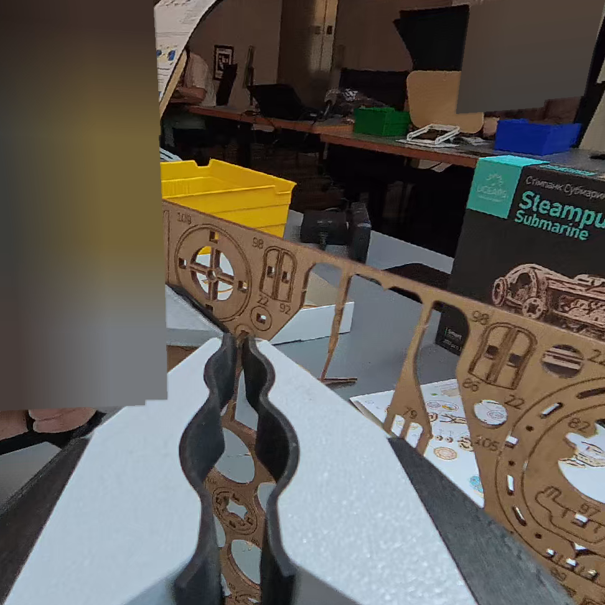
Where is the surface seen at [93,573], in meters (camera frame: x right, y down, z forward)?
(-0.029, 0.038, 0.062)

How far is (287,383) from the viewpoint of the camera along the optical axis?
10.9cm

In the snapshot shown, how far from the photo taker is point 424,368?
472 millimetres

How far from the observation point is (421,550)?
7.0cm

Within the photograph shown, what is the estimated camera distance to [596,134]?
4.533 m

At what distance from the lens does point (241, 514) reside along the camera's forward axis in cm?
18.1

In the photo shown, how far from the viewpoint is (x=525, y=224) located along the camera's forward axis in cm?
42.8

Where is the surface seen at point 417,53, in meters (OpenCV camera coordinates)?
(0.432, -0.943, 2.239)

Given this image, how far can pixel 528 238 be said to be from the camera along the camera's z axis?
0.426 meters

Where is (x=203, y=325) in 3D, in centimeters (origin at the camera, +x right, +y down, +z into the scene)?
(-3.2, 0.9, 15.7)

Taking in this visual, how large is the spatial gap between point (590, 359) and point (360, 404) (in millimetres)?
296

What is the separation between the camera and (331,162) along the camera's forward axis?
2.812m

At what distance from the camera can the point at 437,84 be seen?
2.268 m
